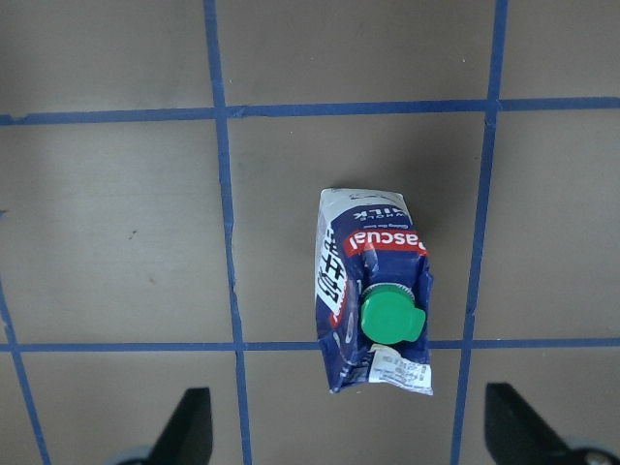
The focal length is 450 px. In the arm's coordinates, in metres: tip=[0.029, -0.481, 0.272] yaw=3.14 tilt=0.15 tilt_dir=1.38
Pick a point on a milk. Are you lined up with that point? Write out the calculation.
Milk: pixel (374, 291)
Going straight down, the gripper lands at: (335, 259)
Error right in the image ≈ 0.020 m
Error up in the image ≈ 0.002 m
Image right, in the arm's axes = (cos(yaw), sin(yaw)) = (cos(3.14), sin(3.14)) = (-1.000, 0.002)
Image up, in the arm's axes = (-sin(yaw), cos(yaw)) = (-0.002, -1.000)
Move = error right · image right + error up · image up = 0.020 · (-1.000, 0.002) + 0.002 · (-0.002, -1.000) = (-0.020, -0.002) m
Goal = tip + move = (0.029, -0.481) + (-0.020, -0.002) = (0.009, -0.483) m
Distance to move = √((-0.020)² + (-0.002)²) = 0.02010 m
Lined up (within 0.02 m)? 0.02010 ≥ 0.02, so no
